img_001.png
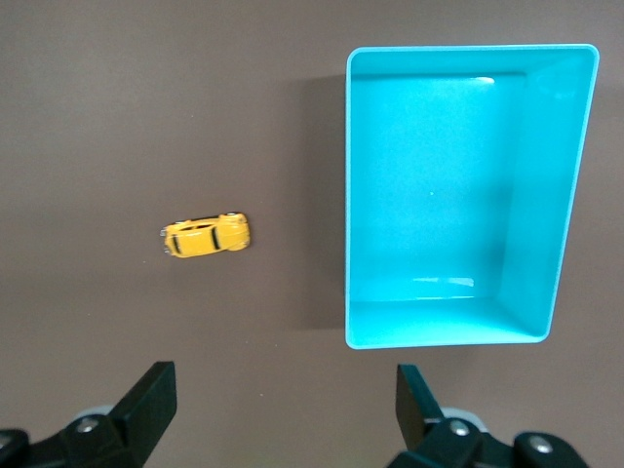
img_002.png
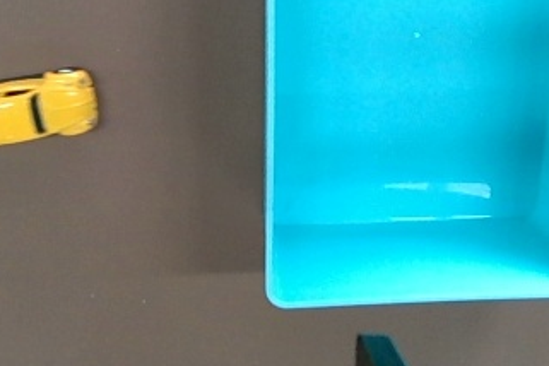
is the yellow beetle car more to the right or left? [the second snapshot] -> Left.
